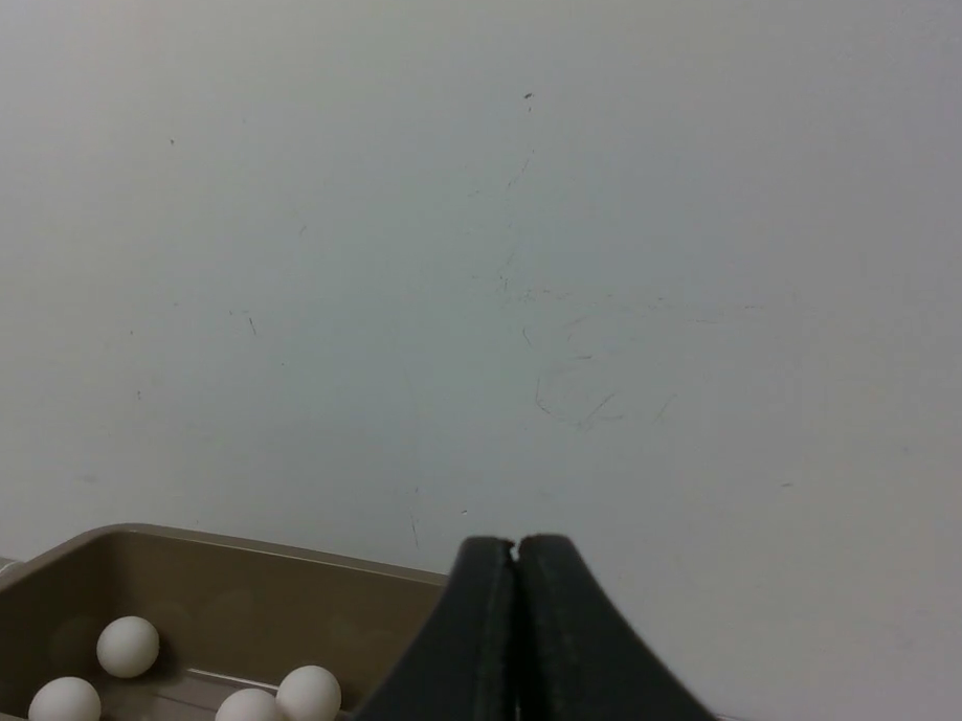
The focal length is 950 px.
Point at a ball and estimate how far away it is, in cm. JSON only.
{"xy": [129, 638], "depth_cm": 63.1}
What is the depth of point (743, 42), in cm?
53.4
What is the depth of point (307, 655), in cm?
64.5
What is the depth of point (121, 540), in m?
0.662
